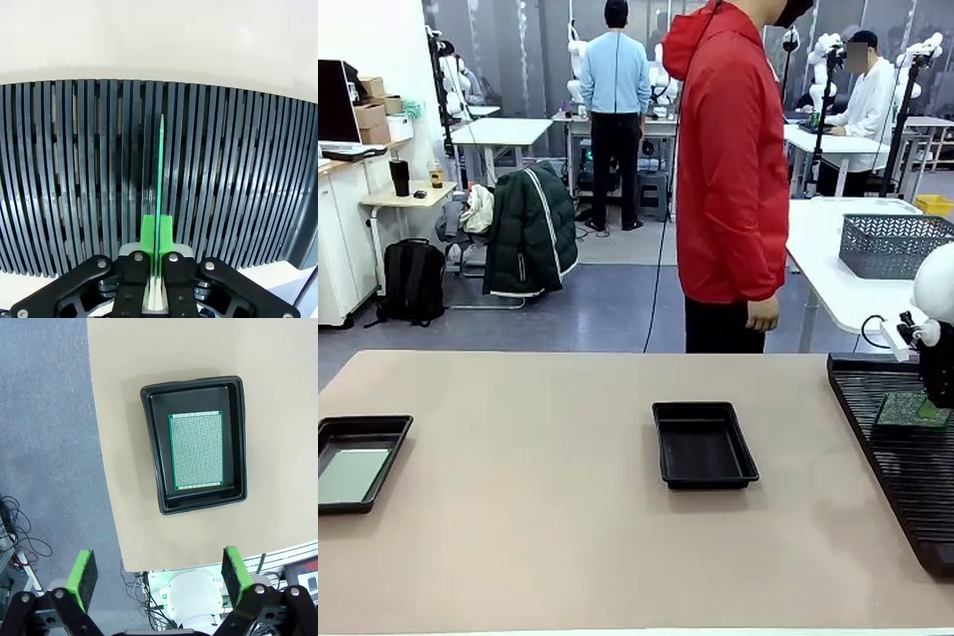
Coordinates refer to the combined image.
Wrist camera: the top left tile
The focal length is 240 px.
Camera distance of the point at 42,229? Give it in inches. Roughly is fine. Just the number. 7
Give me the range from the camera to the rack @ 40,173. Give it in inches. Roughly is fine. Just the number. 7
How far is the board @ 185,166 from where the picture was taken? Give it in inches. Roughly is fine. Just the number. 7
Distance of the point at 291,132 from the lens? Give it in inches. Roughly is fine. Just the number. 7
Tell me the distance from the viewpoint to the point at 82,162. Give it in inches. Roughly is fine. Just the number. 7
